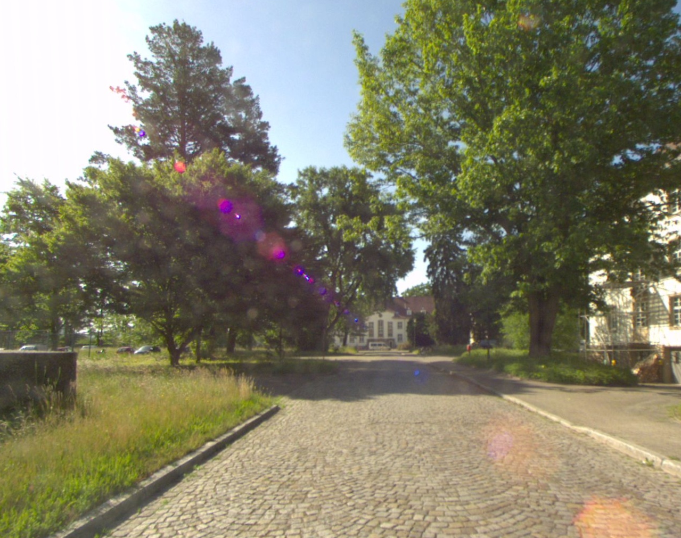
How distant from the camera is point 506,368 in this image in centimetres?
1981

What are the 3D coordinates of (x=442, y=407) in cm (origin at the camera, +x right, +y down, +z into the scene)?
(253, 335, 1124)

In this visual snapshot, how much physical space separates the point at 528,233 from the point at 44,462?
17815 mm

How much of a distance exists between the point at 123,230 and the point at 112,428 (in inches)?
667

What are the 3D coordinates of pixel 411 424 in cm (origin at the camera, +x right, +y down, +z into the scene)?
(143, 305, 912)

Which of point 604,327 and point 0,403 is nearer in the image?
point 0,403

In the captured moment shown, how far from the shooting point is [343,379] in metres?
21.6

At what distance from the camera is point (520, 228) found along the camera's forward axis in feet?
72.0

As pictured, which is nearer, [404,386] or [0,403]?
[0,403]

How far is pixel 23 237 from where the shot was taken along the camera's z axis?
2604 cm

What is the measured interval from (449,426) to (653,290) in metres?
29.5

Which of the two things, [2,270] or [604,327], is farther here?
[604,327]

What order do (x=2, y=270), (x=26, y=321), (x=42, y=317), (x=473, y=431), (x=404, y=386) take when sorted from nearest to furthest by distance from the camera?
(x=473, y=431)
(x=404, y=386)
(x=2, y=270)
(x=42, y=317)
(x=26, y=321)

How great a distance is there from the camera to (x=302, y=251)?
1023 inches

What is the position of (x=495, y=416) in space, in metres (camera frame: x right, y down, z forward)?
(3.45, 3.24, 10.05)

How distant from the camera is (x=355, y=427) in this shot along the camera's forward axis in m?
9.09

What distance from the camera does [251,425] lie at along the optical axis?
940 cm

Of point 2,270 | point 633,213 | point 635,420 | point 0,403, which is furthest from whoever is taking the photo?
point 2,270

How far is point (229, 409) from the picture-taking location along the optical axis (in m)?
9.86

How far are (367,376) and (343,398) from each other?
8.59 meters

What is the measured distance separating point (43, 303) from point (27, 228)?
13.1 ft

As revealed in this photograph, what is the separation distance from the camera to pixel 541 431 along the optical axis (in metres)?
8.61

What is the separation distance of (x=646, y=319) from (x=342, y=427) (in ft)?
101
